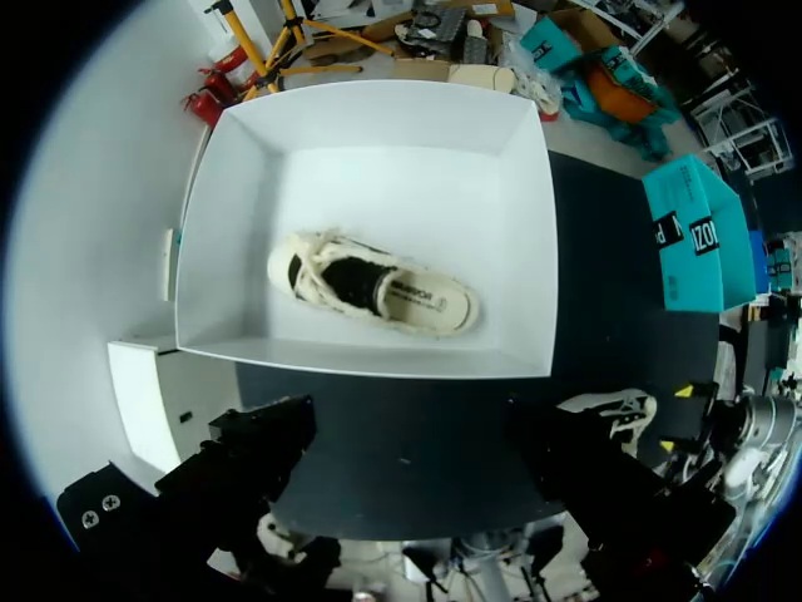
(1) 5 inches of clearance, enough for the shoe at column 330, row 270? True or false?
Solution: true
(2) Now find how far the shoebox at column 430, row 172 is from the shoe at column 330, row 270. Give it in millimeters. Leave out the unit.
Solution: 199
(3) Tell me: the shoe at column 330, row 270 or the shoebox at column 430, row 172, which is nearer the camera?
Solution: shoe
